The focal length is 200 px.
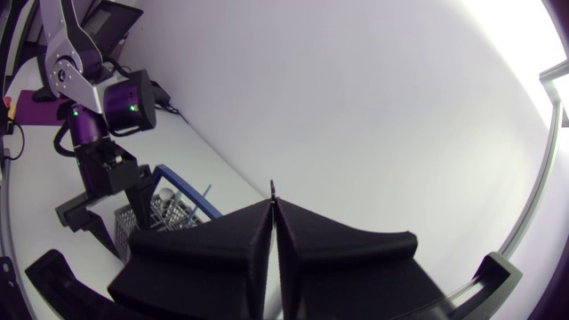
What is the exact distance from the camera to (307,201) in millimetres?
788

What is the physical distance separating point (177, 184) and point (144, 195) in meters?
0.052

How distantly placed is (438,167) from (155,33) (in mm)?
2016

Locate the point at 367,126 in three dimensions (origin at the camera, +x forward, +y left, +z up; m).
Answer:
(0.694, -0.339, 0.086)

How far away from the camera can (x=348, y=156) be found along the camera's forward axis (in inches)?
28.51

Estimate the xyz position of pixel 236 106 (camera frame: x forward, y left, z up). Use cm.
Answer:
(90.8, 18.1, 20.2)

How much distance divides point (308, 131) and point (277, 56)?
364 mm

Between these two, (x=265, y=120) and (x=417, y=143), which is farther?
(x=265, y=120)

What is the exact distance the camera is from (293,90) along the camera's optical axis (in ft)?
2.634

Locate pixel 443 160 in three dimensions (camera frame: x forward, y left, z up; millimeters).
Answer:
(572, -632, -40)

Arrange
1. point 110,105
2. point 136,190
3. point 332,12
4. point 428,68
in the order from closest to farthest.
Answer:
point 110,105 → point 136,190 → point 428,68 → point 332,12

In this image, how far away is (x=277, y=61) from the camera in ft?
2.718

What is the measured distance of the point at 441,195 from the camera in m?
0.572

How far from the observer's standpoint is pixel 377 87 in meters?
0.673

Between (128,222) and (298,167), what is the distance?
64.7 cm

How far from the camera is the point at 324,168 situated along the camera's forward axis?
76.1 centimetres

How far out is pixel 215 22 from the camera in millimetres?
972

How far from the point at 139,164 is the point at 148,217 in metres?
0.377

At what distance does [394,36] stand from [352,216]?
0.745 m

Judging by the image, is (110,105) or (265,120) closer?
(110,105)

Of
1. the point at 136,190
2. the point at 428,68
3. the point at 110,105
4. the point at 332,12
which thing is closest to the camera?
the point at 110,105

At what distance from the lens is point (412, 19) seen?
0.574m

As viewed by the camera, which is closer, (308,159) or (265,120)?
(308,159)
